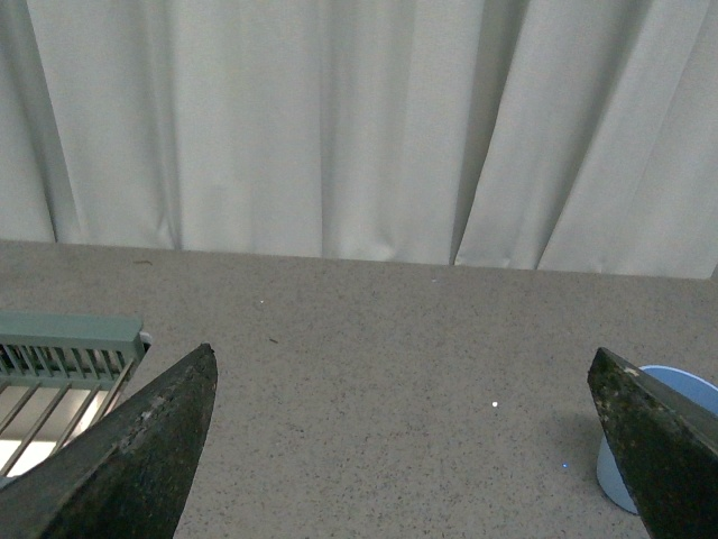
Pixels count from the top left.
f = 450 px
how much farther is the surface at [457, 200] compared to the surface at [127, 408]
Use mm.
544 mm
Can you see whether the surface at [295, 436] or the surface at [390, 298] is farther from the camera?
The surface at [390, 298]
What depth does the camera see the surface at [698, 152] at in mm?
573 mm
